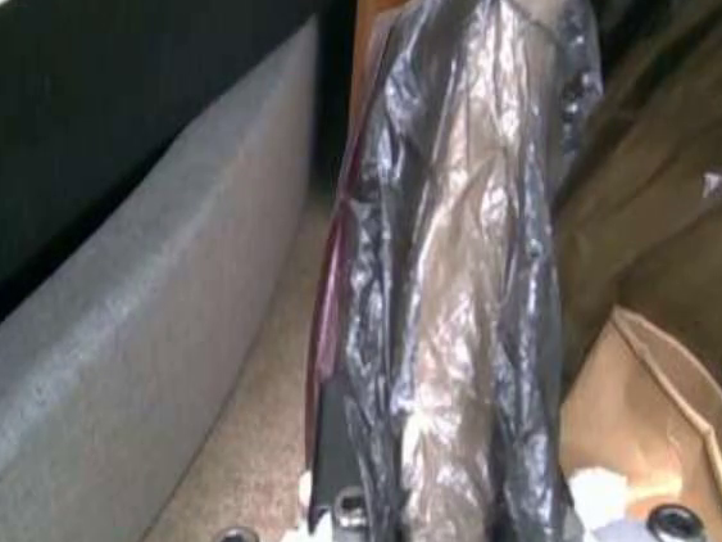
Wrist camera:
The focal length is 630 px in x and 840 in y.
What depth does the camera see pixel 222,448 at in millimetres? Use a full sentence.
The camera depth at pixel 222,448 is 506 millimetres.
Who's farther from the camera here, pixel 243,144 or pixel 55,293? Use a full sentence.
Between pixel 243,144 and pixel 55,293, the object deeper in the scene is pixel 243,144.
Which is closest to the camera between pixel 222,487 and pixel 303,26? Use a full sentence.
Between pixel 303,26 and pixel 222,487, the nearer to the camera turns out to be pixel 222,487.
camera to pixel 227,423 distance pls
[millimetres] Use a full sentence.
The distance between the camera and pixel 227,423 comes out to 521 millimetres.
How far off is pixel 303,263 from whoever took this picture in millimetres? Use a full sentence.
From where the picture was taken, pixel 303,263 is about 651 millimetres away.
